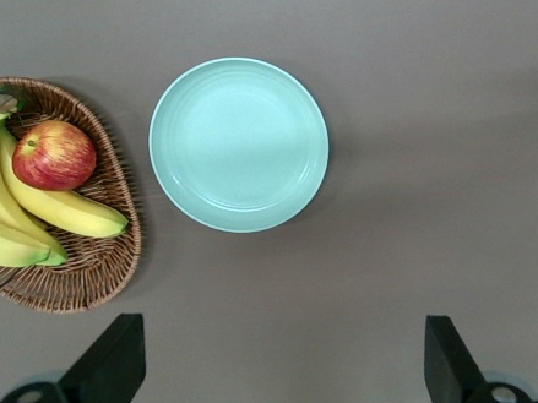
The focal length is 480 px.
To decrease the distance from the round mint-green plate located at 237,131, which vertical direction in the image should the gripper take?
Answer: Up.
Is it true that advancing the gripper 0.3 m would make its fingertips overshoot the round mint-green plate located at 237,131? True or false?
Answer: False.
Is the round mint-green plate located at 237,131 located left or right of the gripper in the camera view?
Answer: Left.
